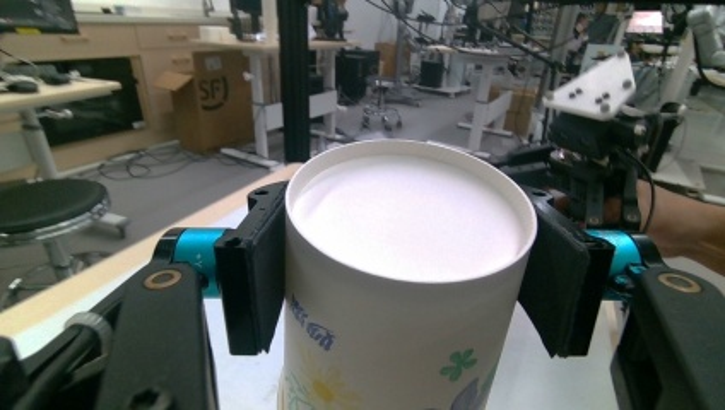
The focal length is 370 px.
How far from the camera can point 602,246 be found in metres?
0.074

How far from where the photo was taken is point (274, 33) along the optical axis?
2.165 metres

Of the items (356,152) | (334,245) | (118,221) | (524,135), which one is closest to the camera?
(334,245)

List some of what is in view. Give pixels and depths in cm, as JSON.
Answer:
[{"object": "top cup", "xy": [411, 248], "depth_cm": 8.0}]

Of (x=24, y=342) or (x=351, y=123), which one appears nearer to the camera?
(x=24, y=342)

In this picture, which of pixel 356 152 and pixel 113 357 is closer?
pixel 113 357

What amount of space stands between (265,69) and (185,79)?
52.1 cm

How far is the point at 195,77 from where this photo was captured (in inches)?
89.51

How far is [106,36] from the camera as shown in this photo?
2204 mm

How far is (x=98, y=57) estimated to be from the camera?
219.3 centimetres

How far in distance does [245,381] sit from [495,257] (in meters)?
0.296

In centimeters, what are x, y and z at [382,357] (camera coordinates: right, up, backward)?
(0.4, -3.2, -7.7)

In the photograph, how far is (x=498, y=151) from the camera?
282.7 centimetres

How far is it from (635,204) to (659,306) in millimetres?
232

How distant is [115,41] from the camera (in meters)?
2.252

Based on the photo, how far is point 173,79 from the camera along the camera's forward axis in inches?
91.92

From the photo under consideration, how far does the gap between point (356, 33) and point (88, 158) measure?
322.9cm

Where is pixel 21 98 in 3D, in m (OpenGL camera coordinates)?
(-1.055, 0.329, -1.140)
